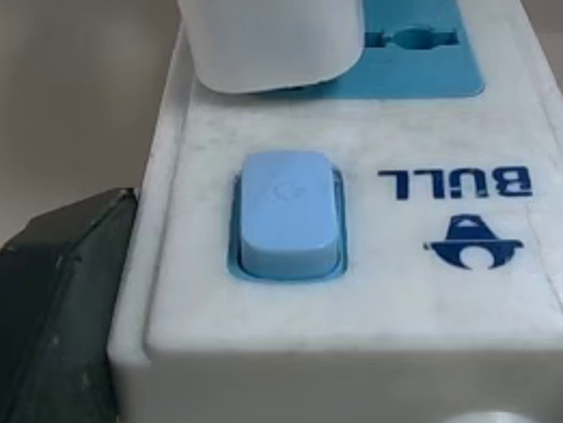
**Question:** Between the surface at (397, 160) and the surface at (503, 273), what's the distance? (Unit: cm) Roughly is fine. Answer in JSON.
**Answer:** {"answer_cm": 2}

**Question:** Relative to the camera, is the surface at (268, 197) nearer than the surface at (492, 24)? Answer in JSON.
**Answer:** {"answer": true}

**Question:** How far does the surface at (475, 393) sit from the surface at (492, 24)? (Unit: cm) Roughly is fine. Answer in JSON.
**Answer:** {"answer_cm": 7}

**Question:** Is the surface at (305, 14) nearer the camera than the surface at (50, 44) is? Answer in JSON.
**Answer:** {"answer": true}

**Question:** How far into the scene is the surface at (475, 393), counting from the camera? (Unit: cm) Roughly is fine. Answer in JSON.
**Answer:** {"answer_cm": 9}

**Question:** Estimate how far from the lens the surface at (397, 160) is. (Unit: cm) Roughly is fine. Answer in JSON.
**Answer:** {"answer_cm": 10}

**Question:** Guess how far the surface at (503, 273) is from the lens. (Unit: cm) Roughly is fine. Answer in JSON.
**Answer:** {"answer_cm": 9}

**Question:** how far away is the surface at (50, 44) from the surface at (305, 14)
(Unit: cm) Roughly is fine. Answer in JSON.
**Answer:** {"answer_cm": 11}

